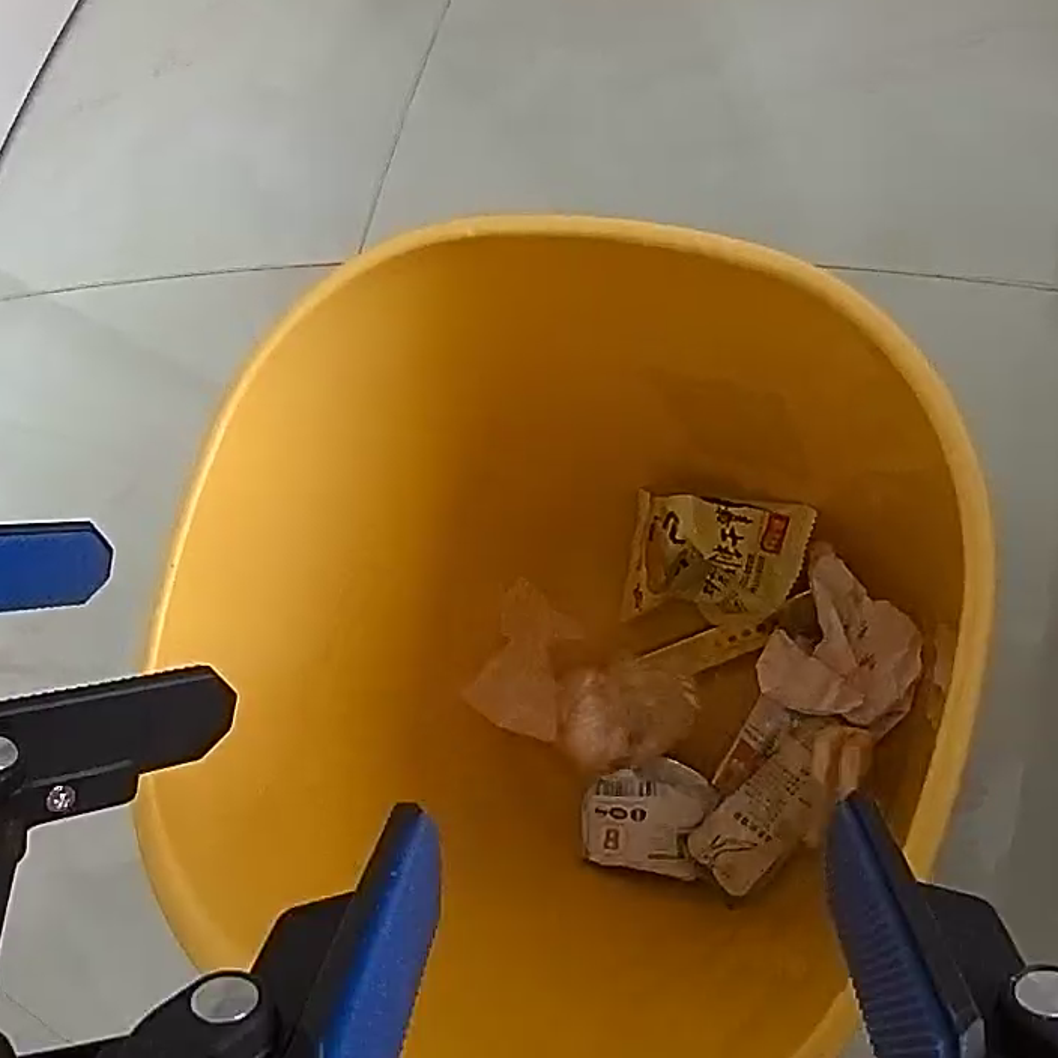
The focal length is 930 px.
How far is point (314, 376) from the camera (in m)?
0.251
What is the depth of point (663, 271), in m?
0.213
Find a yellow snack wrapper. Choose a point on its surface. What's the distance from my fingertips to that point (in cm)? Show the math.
Where the fingertips would meet: at (650, 842), depth: about 12.9 cm
Yellow snack wrapper: at (731, 556), depth: about 38.0 cm
Ahead = object depth - fingertip depth = 38.0 - 12.9 = 25.1 cm
Right of the fingertips: about 3.5 cm
Down from the fingertips: about -4.9 cm
Straight-line distance = sqrt(ahead^2 + right^2 + down^2) = sqrt(25.1^2 + 3.5^2 + (-4.9)^2) = 25.8 cm
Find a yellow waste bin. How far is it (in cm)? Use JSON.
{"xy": [456, 421], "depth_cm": 30.6}
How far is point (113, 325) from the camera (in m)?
0.814
